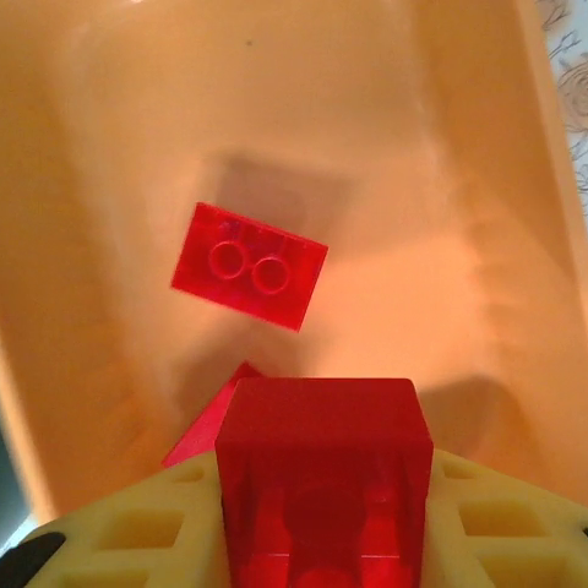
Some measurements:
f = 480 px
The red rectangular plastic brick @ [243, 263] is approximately 30 millimeters in width.
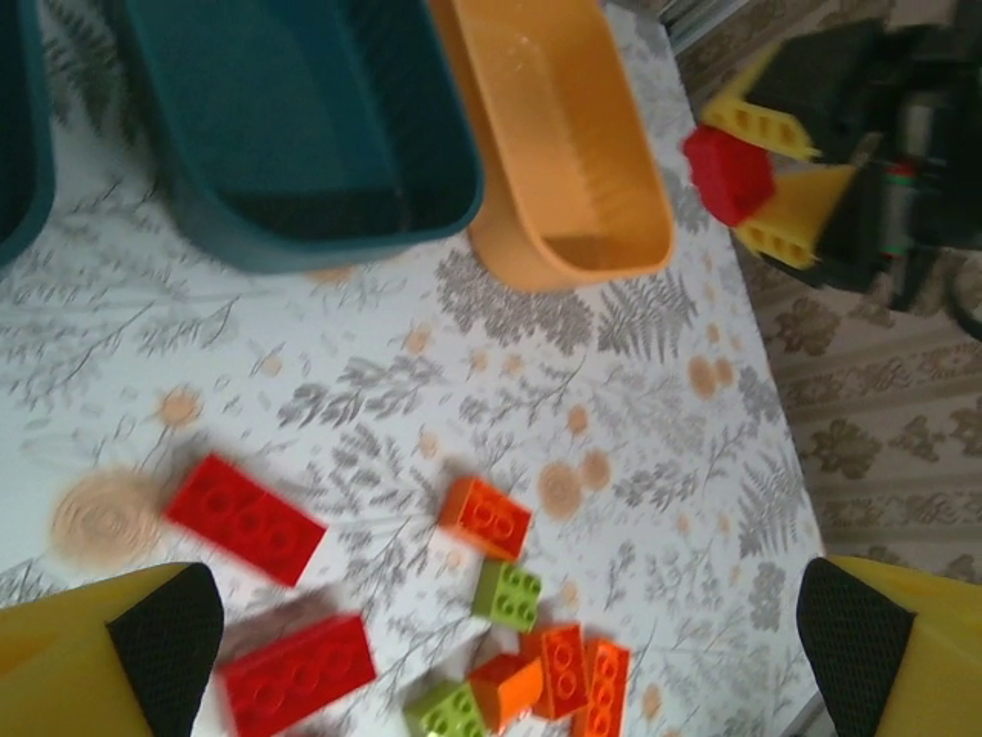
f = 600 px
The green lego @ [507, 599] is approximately 37 millimeters in width.
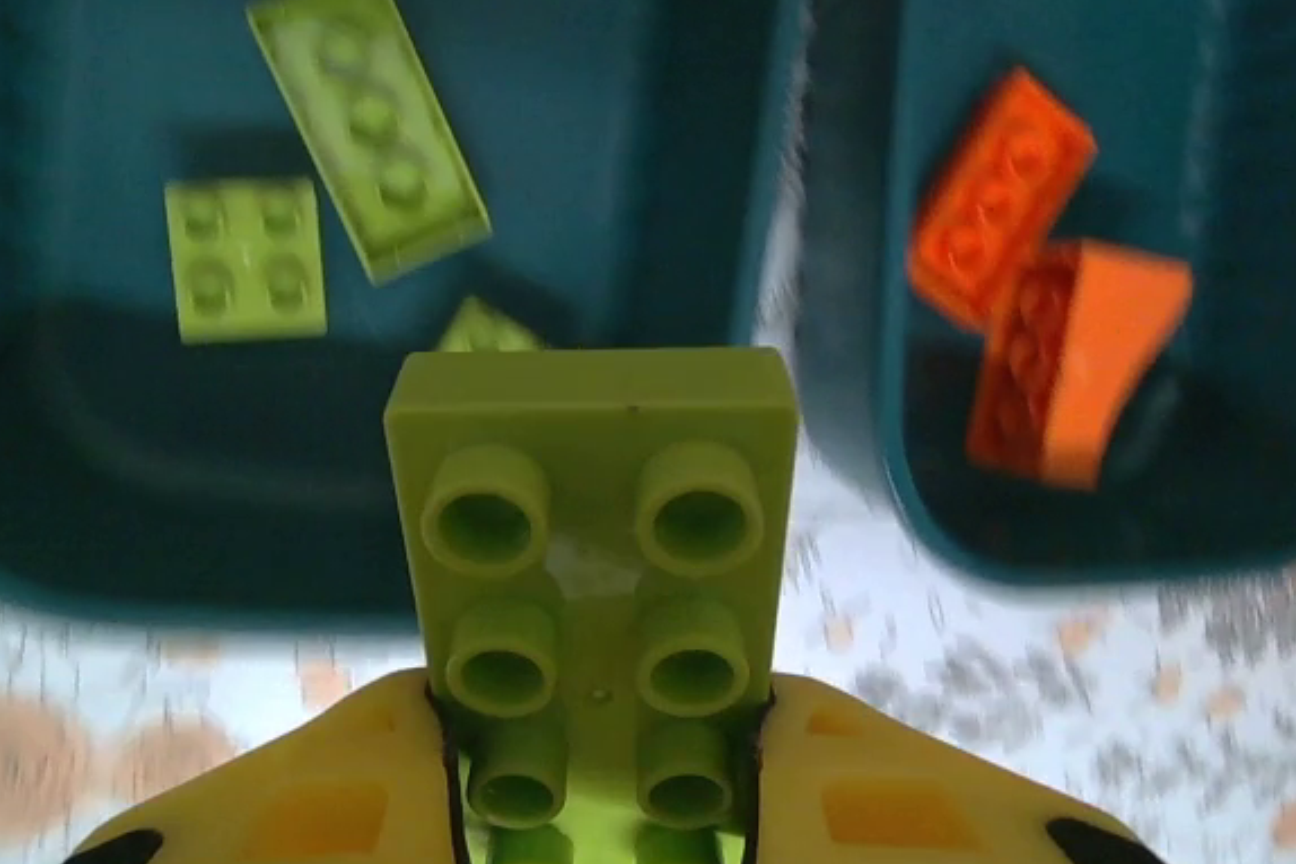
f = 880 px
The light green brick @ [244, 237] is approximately 31 millimeters in width.
